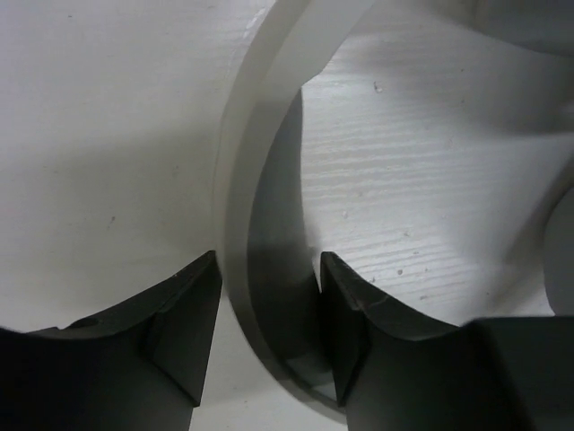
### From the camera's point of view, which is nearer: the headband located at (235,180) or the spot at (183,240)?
the headband located at (235,180)

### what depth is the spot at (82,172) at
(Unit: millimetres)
140 mm

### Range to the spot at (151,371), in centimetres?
7.1 cm

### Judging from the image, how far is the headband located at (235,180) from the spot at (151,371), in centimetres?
4.5 cm

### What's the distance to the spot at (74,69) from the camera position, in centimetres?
12.9 cm

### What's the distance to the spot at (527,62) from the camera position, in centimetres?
14.8 cm

